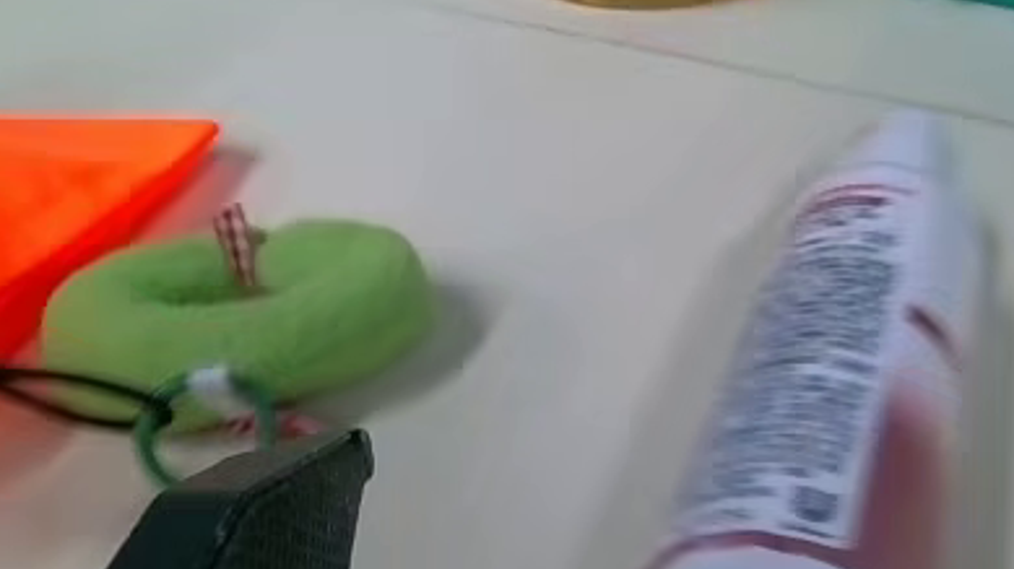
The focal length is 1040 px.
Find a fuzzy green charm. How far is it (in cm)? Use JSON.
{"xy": [157, 313], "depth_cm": 18.3}
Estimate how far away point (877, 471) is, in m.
0.131
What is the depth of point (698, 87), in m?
0.287
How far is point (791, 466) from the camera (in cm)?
13.0
